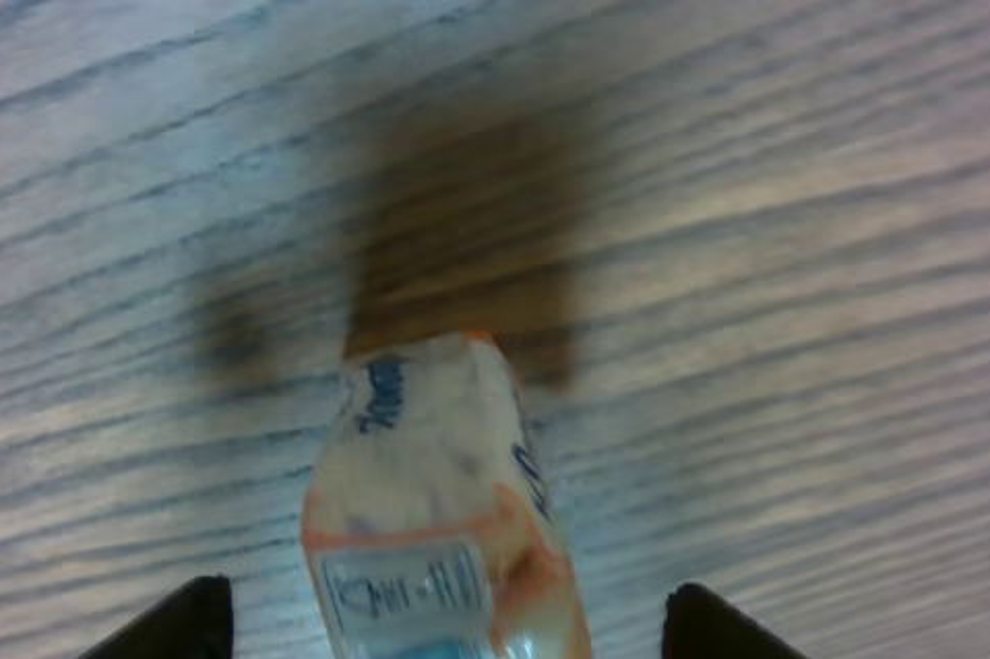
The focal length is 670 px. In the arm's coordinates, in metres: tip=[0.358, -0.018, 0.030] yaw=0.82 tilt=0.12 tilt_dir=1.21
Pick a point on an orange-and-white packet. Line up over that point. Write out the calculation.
Orange-and-white packet: pixel (432, 540)
Where the gripper would land: (451, 615)
Error right in the picture ~ -0.004 m
Error up in the picture ~ 0.017 m
Picture right, in the arm's axes = (cos(yaw), sin(yaw)) = (cos(0.82), sin(0.82)) = (0.682, 0.731)
Picture up, in the arm's axes = (-sin(yaw), cos(yaw)) = (-0.731, 0.682)
Move = error right * picture right + error up * picture up = -0.004 * (0.682, 0.731) + 0.017 * (-0.731, 0.682) = (-0.015, 0.009) m
New position = tip + move = (0.358, -0.018) + (-0.015, 0.009) = (0.343, -0.009) m
Distance to move = sqrt((-0.015)**2 + 0.009**2) = 0.017 m
Lined up before moving (within 0.02 m)? 0.017 < 0.02, so yes
